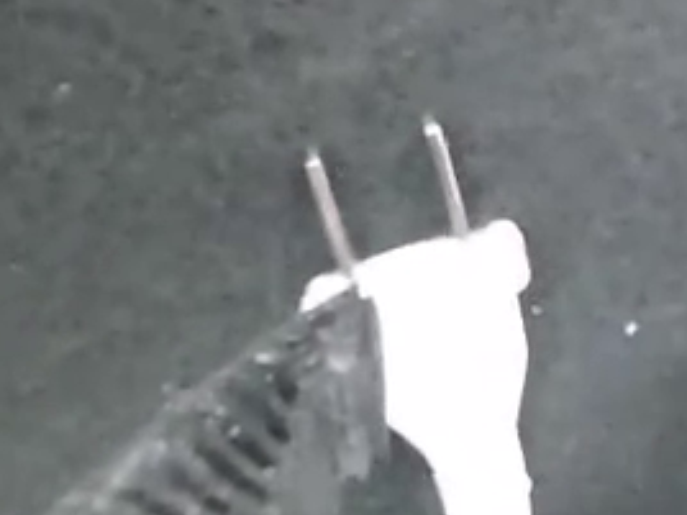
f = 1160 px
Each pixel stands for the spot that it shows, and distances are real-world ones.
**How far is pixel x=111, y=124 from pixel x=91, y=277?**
1.7 cm

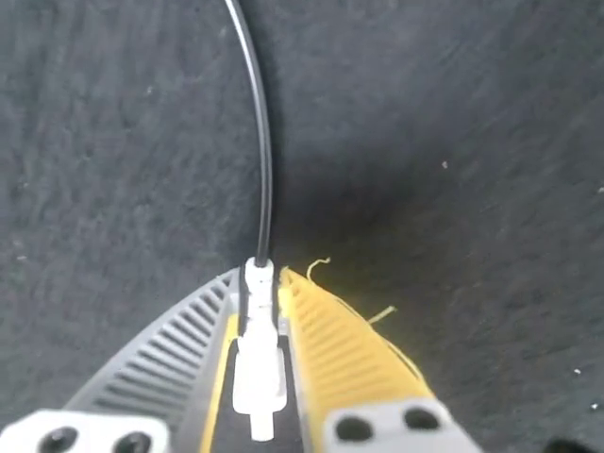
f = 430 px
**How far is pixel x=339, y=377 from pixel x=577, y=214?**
6.7 cm

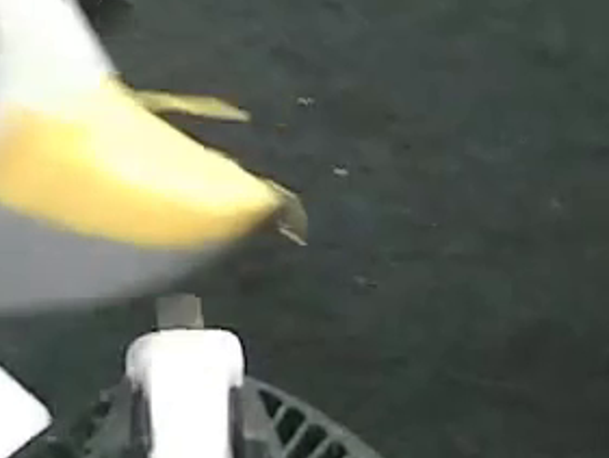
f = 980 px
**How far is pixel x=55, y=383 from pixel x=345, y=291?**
6.2 cm

